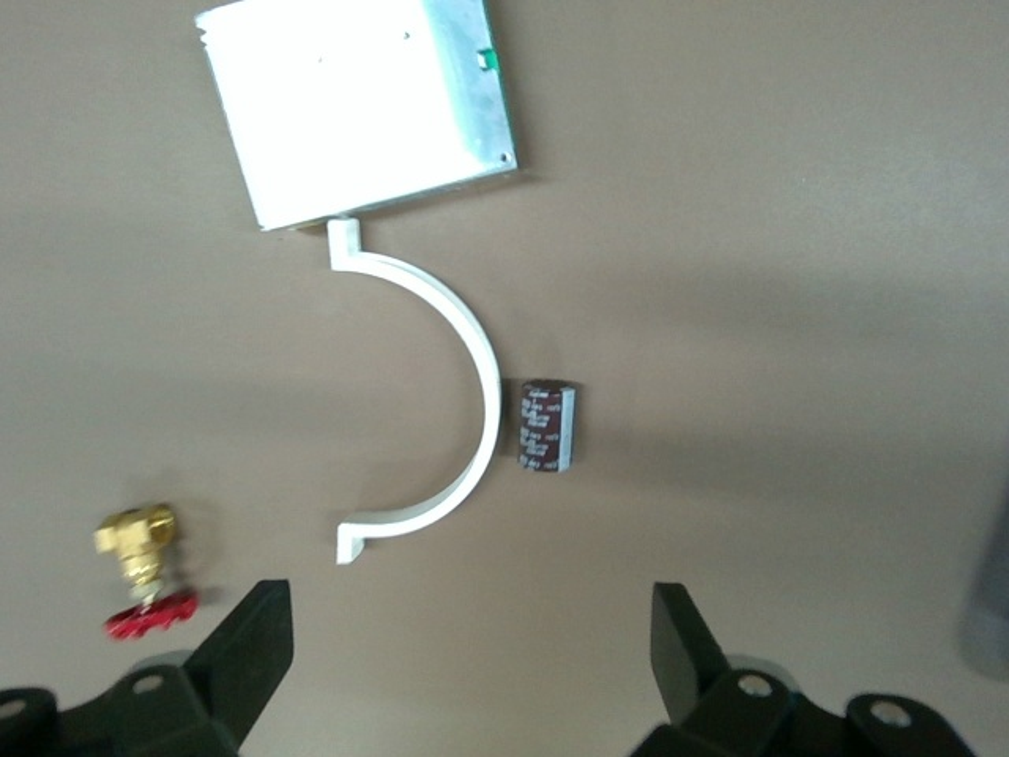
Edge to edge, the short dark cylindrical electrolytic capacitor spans 1.2 in.
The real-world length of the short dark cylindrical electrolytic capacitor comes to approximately 2.0 in.
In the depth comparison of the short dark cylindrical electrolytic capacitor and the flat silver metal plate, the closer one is the flat silver metal plate.
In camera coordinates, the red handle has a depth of 14.6 in.
